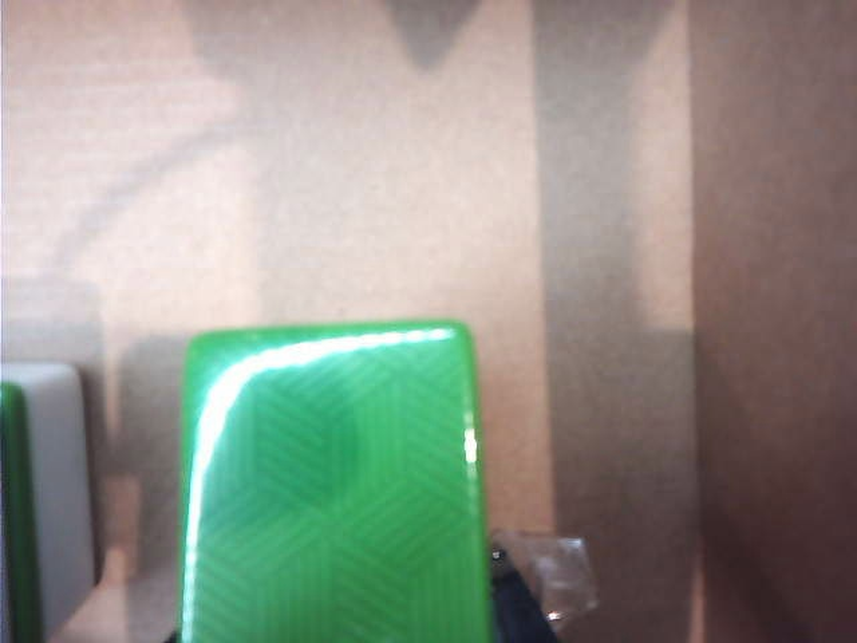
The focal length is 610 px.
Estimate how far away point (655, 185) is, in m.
0.11
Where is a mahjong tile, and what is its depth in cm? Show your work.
Position in the image: (336, 484)
Edges: (182, 481), (481, 481)
Size in the image = 481 - 182 = 299 px
True size: about 3.0 cm
Depth = focal length * true size / size in the image = 610 * 3.0 / 299 = 6.1 cm
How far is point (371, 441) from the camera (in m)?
0.06
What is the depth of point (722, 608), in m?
0.11
